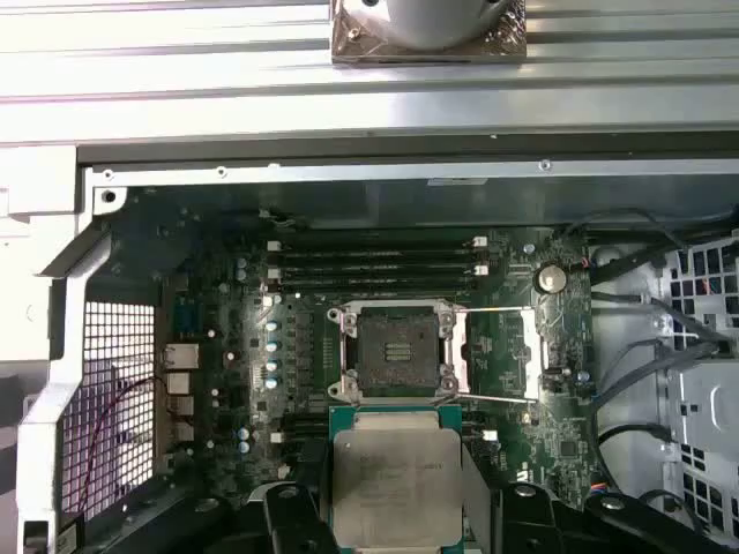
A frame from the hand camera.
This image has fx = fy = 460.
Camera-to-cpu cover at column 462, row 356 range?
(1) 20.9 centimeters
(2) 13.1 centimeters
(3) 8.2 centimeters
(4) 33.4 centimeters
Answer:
4
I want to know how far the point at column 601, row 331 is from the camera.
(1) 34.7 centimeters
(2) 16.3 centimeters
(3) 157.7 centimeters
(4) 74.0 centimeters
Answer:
1
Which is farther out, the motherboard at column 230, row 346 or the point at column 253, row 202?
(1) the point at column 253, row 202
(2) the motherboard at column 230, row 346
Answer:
2
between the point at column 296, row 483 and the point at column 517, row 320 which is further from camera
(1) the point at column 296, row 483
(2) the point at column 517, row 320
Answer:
2
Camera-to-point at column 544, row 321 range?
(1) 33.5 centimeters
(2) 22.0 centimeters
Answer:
1
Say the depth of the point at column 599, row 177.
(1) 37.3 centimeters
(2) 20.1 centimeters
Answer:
2
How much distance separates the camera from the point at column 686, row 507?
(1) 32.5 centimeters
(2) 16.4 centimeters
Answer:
1
